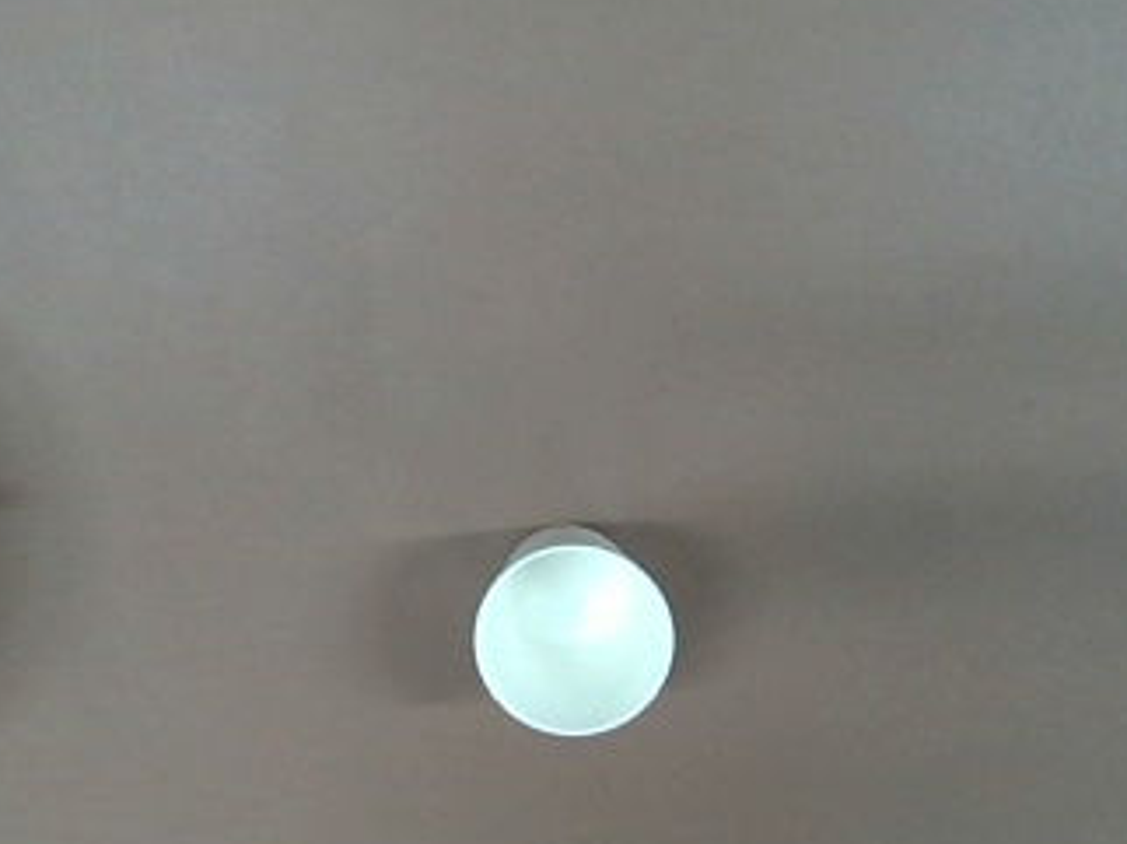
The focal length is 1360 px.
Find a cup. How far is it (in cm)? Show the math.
Pixel: (572, 625)
Edges: (503, 568), (642, 707)
Apparent size = sqrt((642 - 503)^2 + (707 - 568)^2) = 197 px
Real size ≈ 7.5 cm
Depth = focal length * real size / apparent size = 1360 * 7.5 / 197 = 51.8 cm
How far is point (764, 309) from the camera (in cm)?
58.5
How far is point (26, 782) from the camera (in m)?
0.629
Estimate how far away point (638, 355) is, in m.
0.589
